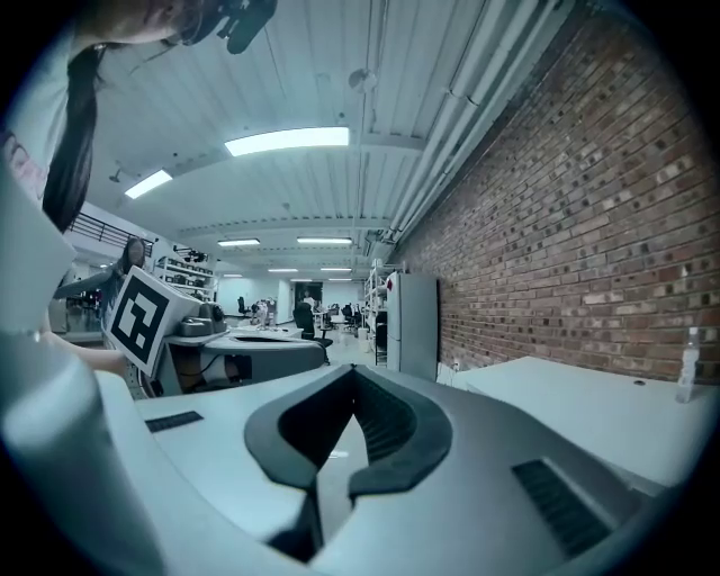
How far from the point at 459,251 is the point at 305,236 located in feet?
10.001

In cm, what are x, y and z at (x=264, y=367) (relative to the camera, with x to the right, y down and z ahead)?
(-7.3, 6.9, 12.0)

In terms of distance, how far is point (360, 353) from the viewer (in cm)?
363.3

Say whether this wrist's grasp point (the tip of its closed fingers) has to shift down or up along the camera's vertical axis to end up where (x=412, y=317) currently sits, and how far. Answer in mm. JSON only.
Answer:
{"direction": "down", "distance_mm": 387}

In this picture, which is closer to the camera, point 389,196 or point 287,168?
point 287,168

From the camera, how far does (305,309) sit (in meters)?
3.186

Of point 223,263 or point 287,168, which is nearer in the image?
point 287,168

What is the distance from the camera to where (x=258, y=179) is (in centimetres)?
213.5

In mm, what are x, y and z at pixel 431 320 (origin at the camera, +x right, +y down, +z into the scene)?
(969, 480, 2010)

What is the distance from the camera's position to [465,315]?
154.2 centimetres

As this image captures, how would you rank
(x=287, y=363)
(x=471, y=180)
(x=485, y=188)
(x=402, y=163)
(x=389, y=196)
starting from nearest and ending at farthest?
(x=287, y=363), (x=485, y=188), (x=471, y=180), (x=402, y=163), (x=389, y=196)

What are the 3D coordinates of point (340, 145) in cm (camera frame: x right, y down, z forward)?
(-13.3, -125.7, 131.1)

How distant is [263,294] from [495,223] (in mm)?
4960

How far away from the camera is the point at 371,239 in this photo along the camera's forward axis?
399.5 centimetres

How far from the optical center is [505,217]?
0.996m

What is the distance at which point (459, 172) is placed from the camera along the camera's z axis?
4.931 feet

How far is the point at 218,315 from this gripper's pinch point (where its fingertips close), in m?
0.141

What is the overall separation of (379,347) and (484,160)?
309.4cm

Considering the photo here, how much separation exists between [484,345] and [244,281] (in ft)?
17.631

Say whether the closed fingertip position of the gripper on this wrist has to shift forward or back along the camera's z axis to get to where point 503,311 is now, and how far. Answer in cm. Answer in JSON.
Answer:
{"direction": "forward", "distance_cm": 94.4}

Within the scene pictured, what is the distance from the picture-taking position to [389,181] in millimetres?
2319

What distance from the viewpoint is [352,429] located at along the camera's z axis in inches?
48.10

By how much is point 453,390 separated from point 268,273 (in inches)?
199.16

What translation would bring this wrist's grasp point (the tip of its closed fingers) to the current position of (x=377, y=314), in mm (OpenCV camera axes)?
(441, 569, 3099)

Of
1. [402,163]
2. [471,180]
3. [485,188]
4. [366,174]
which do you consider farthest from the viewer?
[366,174]

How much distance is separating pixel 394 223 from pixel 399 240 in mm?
1220

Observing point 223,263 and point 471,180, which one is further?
point 223,263
